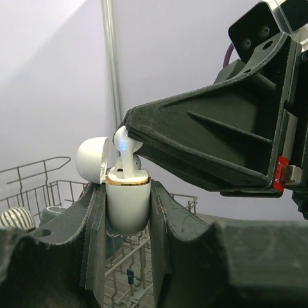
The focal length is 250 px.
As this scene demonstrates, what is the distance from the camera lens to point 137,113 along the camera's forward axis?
12.4 centimetres

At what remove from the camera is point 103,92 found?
0.987 m

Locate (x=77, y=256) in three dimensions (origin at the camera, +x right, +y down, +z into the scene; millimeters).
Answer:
(-21, 28, 66)

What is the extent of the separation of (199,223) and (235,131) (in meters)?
0.070

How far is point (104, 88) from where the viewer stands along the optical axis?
39.12 inches

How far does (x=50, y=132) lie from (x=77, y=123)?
0.119 meters

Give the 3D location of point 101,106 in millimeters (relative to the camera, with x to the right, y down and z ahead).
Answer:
(-207, -186, 981)

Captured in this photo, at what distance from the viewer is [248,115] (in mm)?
152

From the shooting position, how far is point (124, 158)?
0.402ft

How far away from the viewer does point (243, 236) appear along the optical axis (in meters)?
0.035

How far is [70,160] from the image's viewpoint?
85.7cm

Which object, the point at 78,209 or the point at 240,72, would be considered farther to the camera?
the point at 240,72

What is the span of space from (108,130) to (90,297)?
3.153 feet

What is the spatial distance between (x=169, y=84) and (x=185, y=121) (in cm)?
80.9

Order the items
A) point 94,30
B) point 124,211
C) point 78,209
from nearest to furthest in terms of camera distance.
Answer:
point 78,209, point 124,211, point 94,30

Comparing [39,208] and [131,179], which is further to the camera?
[39,208]

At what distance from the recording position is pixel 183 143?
5.16 inches
